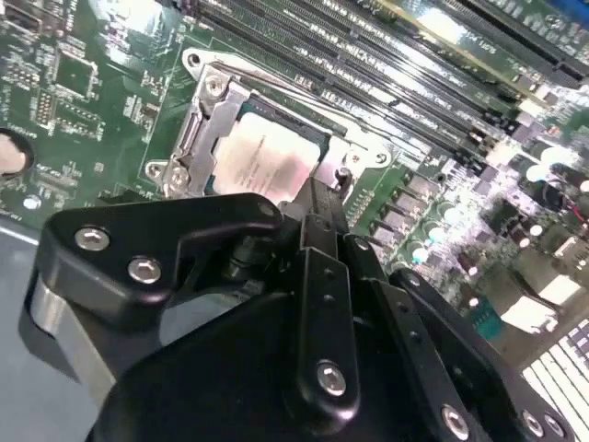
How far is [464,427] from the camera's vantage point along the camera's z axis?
0.217 feet

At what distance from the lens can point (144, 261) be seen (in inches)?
2.91

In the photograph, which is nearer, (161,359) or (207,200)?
(161,359)

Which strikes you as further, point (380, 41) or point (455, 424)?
point (380, 41)

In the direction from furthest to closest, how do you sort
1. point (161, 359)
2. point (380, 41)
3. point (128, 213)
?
1. point (380, 41)
2. point (128, 213)
3. point (161, 359)

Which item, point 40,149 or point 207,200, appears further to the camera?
point 40,149

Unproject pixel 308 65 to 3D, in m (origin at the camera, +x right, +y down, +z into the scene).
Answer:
(0.007, -0.065, 0.155)

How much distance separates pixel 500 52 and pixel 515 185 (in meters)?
0.066

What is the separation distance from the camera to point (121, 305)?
0.067 m

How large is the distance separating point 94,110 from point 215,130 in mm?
58

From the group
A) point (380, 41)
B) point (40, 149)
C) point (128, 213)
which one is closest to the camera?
point (128, 213)

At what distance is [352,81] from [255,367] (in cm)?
13.0

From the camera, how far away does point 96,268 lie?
6.7 centimetres

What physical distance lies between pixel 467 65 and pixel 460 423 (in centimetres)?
14.3

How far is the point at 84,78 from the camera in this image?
0.161 m

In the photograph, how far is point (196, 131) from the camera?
16.6 centimetres

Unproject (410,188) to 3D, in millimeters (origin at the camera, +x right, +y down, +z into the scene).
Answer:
(57, -14, 177)

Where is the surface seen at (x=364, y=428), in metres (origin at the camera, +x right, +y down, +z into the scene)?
(0.013, 0.038, 0.066)

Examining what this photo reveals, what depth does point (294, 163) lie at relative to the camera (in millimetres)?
169

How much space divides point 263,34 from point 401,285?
11.3 cm

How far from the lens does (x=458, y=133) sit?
0.167m

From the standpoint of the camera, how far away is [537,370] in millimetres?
184

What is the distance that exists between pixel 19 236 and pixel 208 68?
0.137m
